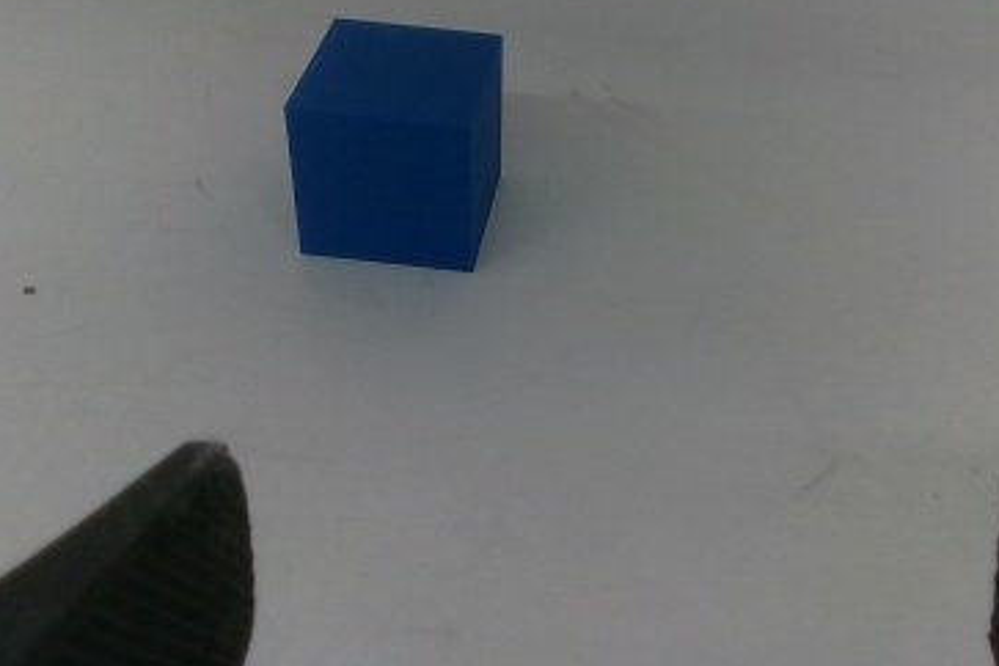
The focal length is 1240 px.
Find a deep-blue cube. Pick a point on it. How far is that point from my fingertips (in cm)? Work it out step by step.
Where the fingertips would meet: pixel (636, 524), depth ≈ 11.9 cm
Deep-blue cube: pixel (392, 108), depth ≈ 34.0 cm
Ahead = object depth − fingertip depth = 34.0 − 11.9 = 22.1 cm
Right of the fingertips ≈ -5.5 cm
Down from the fingertips ≈ -5.5 cm
Distance = √(ahead² + right² + down²) = √(22.1² + (-5.5)² + (-5.5)²) = 23.4 cm
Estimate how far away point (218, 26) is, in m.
0.471
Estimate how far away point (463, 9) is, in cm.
49.6
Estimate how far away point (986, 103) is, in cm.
46.6
